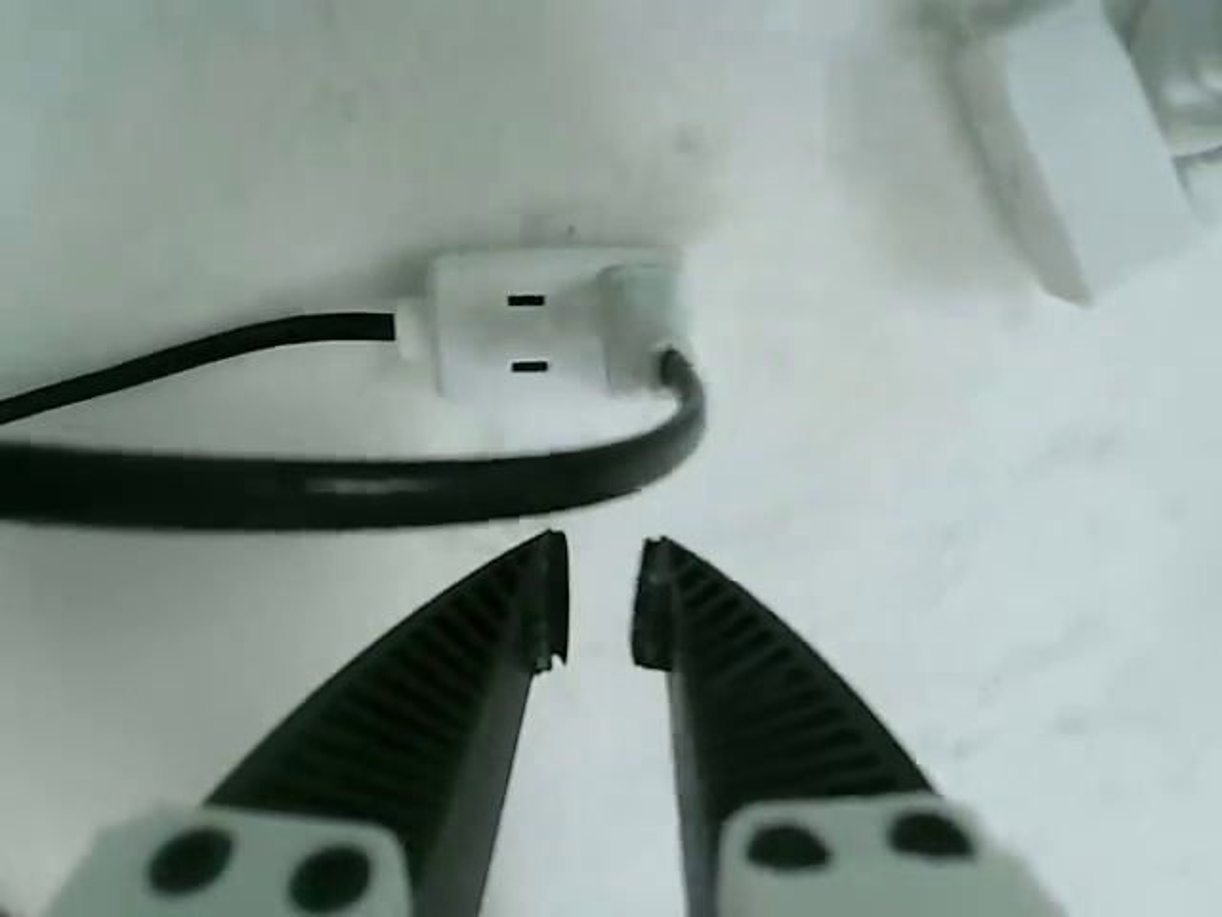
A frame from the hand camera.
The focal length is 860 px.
I'm wondering whether the white plug @ column 524, row 323 is less wide than 5.9 centimetres.
Answer: Yes
The white plug @ column 524, row 323: how long? Measure in cm. A rough figure will do.
Answer: 6
What's the depth to the white plug @ column 524, row 323? Measure in cm. A rough figure will do.
Answer: 17
So how far away from us is the white socket block @ column 1079, row 163 in this picture? Measure in cm. A rough figure will do.
Answer: 15
